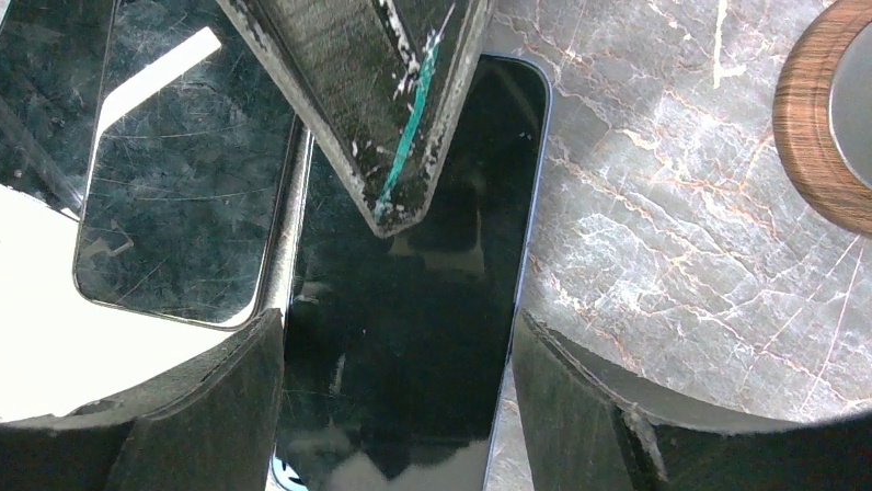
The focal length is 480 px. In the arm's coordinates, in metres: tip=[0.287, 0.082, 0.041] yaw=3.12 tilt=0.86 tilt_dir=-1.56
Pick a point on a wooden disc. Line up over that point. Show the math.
Wooden disc: pixel (835, 192)
Where the gripper would land: (400, 317)
Error right in the picture: about 0.151 m
Error up in the picture: about 0.042 m
Picture right, in the arm's axes = (cos(yaw), sin(yaw)) = (cos(3.12), sin(3.12)) = (-1.000, 0.022)
Picture up, in the arm's axes = (-sin(yaw), cos(yaw)) = (-0.022, -1.000)
Move = error right * picture right + error up * picture up = 0.151 * (-1.000, 0.022) + 0.042 * (-0.022, -1.000) = (-0.152, -0.039) m
Goal = tip + move = (0.287, 0.082) + (-0.152, -0.039) = (0.135, 0.043) m
Distance to move = sqrt((-0.152)^2 + (-0.039)^2) = 0.157 m
Lined up already (within 0.02 m)? 0.157 >= 0.02, so no
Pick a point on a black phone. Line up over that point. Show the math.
Black phone: pixel (25, 130)
Where the gripper would land: (400, 317)
Error right in the picture: about -0.144 m
Error up in the picture: about 0.066 m
Picture right, in the arm's axes = (cos(yaw), sin(yaw)) = (cos(3.12), sin(3.12)) = (-1.000, 0.022)
Picture up, in the arm's axes = (-sin(yaw), cos(yaw)) = (-0.022, -1.000)
Move = error right * picture right + error up * picture up = -0.144 * (-1.000, 0.022) + 0.066 * (-0.022, -1.000) = (0.143, -0.069) m
Goal = tip + move = (0.287, 0.082) + (0.143, -0.069) = (0.430, 0.013) m
Distance to move = sqrt(0.143^2 + (-0.069)^2) = 0.159 m
Lined up already (within 0.02 m)? 0.159 >= 0.02, so no
